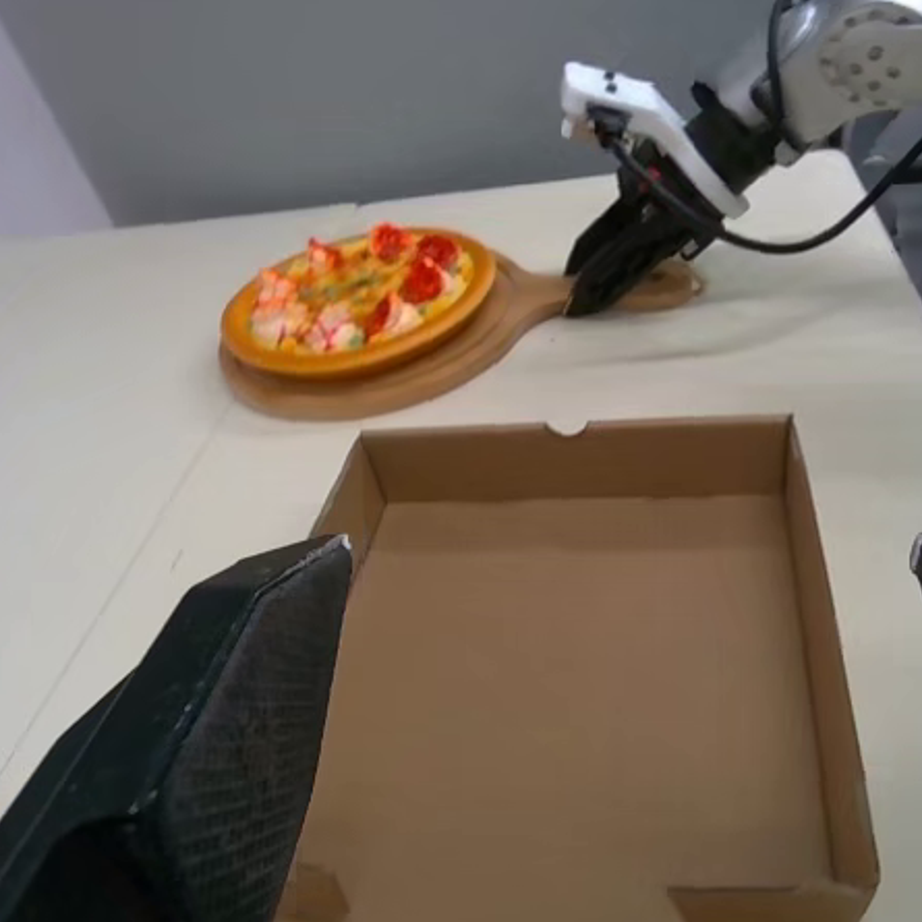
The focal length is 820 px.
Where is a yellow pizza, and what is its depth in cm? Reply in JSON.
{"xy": [351, 295], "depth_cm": 50.1}
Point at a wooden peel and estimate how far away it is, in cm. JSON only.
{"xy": [523, 301], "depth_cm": 51.2}
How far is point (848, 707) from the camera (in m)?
0.24
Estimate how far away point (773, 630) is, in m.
0.31
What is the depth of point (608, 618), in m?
0.32
